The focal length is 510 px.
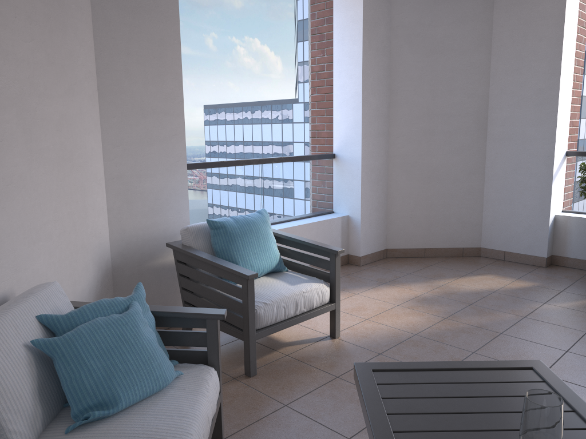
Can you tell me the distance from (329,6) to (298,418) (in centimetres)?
388

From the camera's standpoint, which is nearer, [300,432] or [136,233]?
[300,432]

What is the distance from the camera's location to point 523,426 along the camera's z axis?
114 centimetres

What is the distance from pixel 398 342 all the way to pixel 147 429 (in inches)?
77.7

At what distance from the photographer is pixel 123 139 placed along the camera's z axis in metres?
3.12

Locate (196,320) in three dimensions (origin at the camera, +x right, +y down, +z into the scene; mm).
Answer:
(-410, 426, 2143)

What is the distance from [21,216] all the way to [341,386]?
1.75 metres

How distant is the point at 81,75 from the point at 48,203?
2.65 feet

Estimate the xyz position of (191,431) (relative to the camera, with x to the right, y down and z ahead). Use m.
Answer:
(-0.33, 0.69, 1.65)

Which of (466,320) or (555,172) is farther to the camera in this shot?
(555,172)

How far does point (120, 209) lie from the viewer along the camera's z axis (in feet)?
10.4

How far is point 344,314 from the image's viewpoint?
3.73 meters

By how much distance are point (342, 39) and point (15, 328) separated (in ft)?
13.1

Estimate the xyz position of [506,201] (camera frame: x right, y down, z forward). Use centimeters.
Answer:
(213, -18, 506)

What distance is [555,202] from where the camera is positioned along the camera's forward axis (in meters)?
4.86

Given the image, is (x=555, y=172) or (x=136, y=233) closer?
(x=136, y=233)

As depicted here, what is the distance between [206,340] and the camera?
6.97 ft

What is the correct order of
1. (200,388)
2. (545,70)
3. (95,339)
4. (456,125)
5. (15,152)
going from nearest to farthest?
(95,339) < (200,388) < (15,152) < (545,70) < (456,125)

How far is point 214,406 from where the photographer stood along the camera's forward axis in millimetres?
1939

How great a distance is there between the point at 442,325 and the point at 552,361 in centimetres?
74

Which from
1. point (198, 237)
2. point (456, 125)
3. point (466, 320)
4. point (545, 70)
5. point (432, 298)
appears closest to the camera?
point (198, 237)

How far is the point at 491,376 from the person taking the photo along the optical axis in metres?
1.81

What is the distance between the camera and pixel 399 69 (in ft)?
16.4
